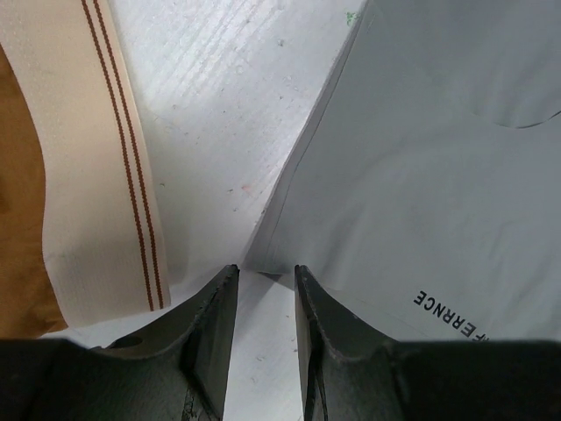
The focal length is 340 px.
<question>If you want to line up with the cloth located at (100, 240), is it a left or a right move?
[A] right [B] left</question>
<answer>B</answer>
